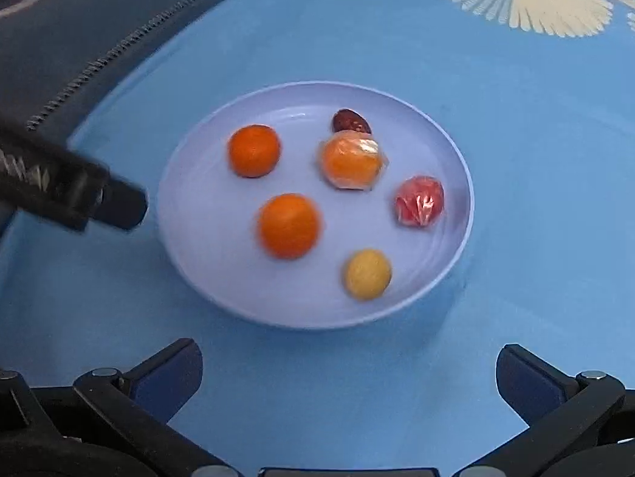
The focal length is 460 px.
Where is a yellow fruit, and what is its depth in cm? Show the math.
Location: (366, 274)
Edge pixels: (355, 298), (378, 251)
Apparent size = sqrt((378 - 355)^2 + (298 - 251)^2) = 52 px
True size: about 2.9 cm
Depth = focal length * true size / apparent size = 460 * 2.9 / 52 = 25.7 cm
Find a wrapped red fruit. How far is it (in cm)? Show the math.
Location: (419, 201)
Edge pixels: (419, 176), (419, 227)
Apparent size = 227 - 176 = 51 px
True size: about 3.2 cm
Depth = focal length * true size / apparent size = 460 * 3.2 / 51 = 28.9 cm
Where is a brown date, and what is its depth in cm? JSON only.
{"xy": [351, 120], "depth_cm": 31.5}
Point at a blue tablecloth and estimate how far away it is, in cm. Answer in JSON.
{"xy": [536, 318], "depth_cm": 25.1}
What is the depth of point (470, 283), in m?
0.262
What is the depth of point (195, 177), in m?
0.293
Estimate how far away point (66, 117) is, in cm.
29.9
